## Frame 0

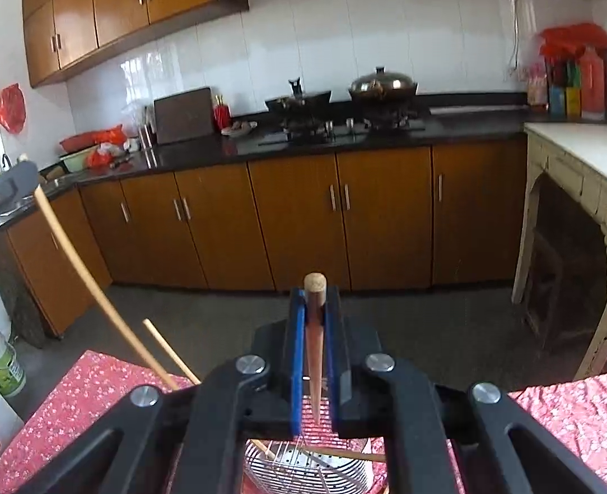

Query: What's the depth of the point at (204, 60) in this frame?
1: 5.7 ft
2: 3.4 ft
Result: 1
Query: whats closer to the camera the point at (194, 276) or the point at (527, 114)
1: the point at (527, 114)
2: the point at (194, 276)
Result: 1
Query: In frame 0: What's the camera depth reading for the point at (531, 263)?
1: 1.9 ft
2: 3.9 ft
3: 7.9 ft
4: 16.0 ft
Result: 2
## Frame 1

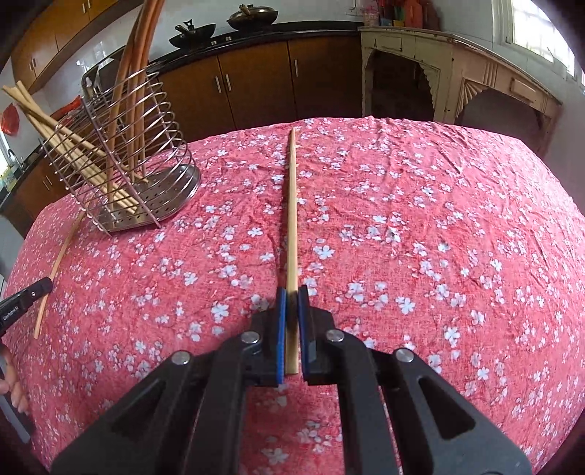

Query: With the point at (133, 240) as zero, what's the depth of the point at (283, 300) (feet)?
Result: -0.2 ft
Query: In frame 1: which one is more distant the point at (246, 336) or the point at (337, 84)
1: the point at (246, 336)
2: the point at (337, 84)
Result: 2
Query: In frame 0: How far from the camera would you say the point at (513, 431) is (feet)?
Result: 0.2 ft
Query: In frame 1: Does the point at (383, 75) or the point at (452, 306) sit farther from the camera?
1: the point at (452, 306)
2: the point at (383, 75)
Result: 2
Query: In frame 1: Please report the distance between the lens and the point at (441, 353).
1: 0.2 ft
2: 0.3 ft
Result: 2
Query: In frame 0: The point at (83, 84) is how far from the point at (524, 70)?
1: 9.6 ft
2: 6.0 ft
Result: 1
